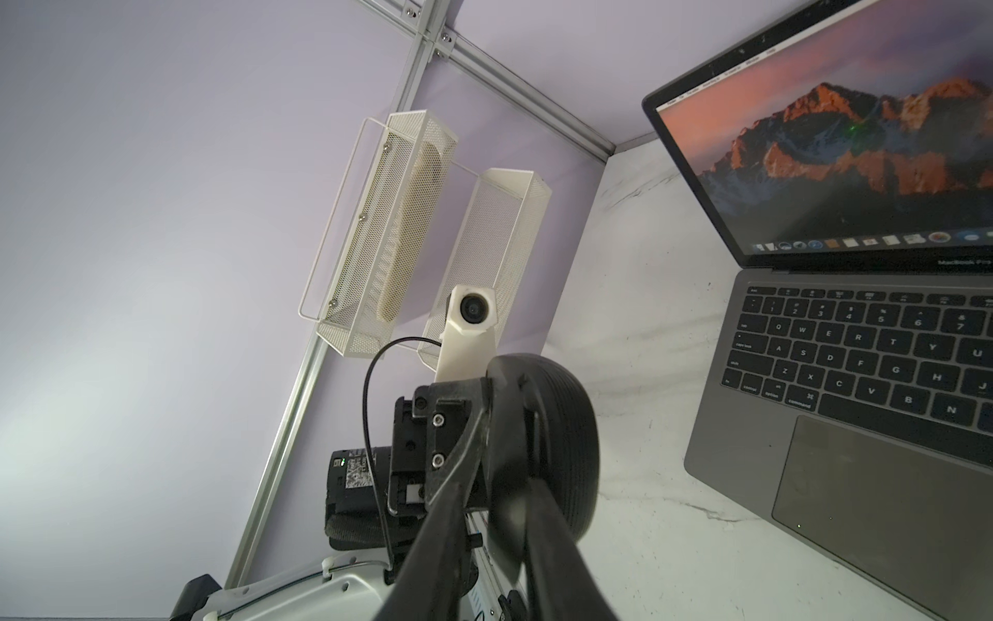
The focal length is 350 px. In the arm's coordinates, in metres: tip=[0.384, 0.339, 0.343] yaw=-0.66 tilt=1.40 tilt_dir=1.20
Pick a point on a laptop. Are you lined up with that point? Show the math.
Laptop: pixel (825, 134)
Where the gripper would land, going straight down: (495, 502)
Gap right in the picture ≈ 0.124 m
Gap up in the picture ≈ 0.212 m
Picture right, in the arm's axes = (cos(yaw), sin(yaw)) = (cos(-0.66), sin(-0.66)) = (0.790, -0.613)
Picture up, in the arm's axes = (-sin(yaw), cos(yaw)) = (0.613, 0.790)
Move = gap right × picture right + gap up × picture up = 0.124 × (0.790, -0.613) + 0.212 × (0.613, 0.790) = (0.228, 0.091) m
New position = tip + move = (0.384, 0.339) + (0.228, 0.091) = (0.612, 0.430) m
Distance to move = √(0.228² + 0.091²) = 0.245 m
Lined up (within 0.02 m)? 0.245 ≥ 0.02, so no
